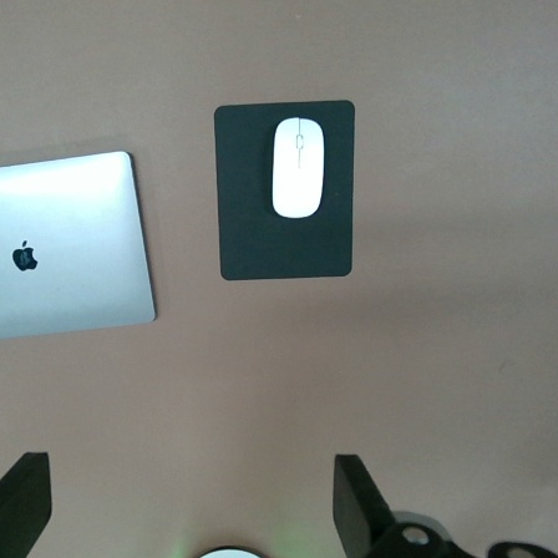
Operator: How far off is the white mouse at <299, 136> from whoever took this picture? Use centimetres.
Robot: Depth: 55.0 cm.
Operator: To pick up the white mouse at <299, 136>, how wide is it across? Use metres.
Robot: I'd say 0.058 m.
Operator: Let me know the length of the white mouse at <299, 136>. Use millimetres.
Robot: around 113 mm
